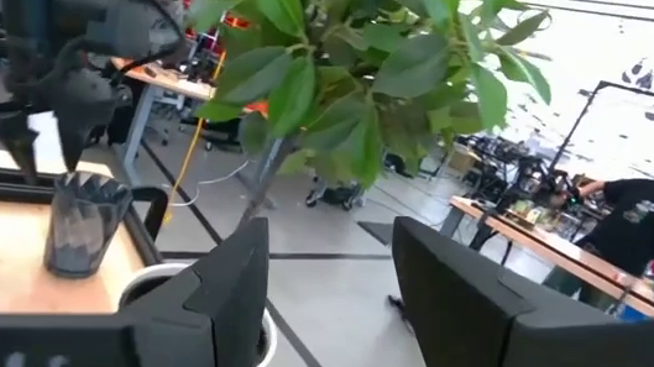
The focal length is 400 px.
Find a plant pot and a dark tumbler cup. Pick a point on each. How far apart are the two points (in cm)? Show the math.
Plant pot: pixel (153, 273), depth ~ 34.0 cm
Dark tumbler cup: pixel (93, 199), depth ~ 49.9 cm
Difference across the image ~ 14.0 cm
Depth difference = 49.9 - 34.0 = 15.9 cm
Total distance = sqrt(difference across the image**2 + depth difference**2) = sqrt(14.0**2 + 15.9**2) = 21.2 cm
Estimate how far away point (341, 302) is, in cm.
241.1
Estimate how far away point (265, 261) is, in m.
0.093
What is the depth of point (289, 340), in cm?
188.9
